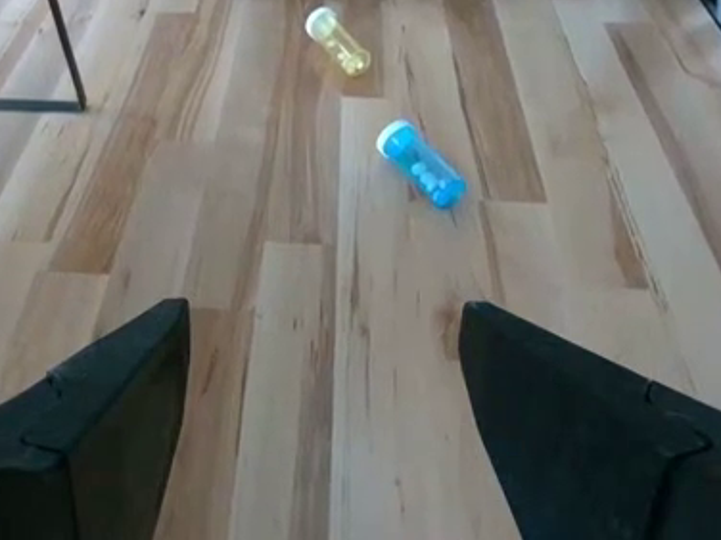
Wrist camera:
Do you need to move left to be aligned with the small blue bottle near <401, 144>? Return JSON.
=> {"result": false}
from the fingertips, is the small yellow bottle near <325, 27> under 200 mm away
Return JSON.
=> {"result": false}
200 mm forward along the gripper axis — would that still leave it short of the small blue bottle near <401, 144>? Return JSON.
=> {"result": true}
